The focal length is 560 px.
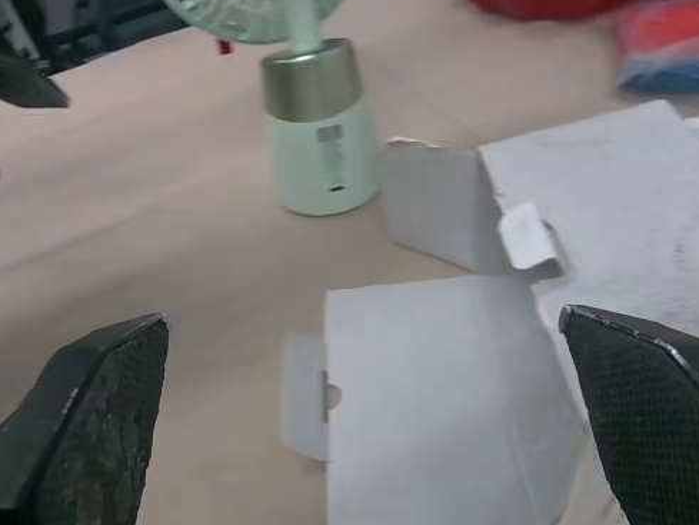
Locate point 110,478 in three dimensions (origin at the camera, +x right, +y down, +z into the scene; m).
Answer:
(-0.030, 0.027, 0.069)

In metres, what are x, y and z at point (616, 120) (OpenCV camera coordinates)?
(0.116, -0.062, 0.251)

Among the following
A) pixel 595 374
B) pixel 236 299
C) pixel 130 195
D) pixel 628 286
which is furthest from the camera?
pixel 130 195

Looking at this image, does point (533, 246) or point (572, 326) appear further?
point (533, 246)

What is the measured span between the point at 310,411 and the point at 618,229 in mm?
154

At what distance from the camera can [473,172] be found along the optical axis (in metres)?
0.271

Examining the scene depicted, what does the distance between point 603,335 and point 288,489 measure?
18.6 centimetres

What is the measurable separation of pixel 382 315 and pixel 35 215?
0.960ft

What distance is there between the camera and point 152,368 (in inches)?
3.45

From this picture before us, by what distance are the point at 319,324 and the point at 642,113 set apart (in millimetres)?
182

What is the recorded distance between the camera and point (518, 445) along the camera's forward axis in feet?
0.788

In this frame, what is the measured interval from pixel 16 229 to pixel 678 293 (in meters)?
0.425

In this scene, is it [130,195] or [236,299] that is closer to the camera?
[236,299]

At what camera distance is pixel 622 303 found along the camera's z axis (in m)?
0.183

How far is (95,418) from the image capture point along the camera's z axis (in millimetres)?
66

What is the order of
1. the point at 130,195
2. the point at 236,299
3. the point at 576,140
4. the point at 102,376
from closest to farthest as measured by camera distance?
the point at 102,376
the point at 576,140
the point at 236,299
the point at 130,195

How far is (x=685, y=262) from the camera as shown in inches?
7.41

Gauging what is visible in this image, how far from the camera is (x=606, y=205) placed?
215mm

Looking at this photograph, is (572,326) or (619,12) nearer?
(572,326)

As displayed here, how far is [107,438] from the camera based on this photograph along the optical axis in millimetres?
68

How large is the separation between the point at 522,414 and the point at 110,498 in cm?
21.5

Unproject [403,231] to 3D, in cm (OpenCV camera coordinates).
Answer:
(3.1, -1.8, 32.8)

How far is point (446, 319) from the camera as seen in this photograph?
29.4cm
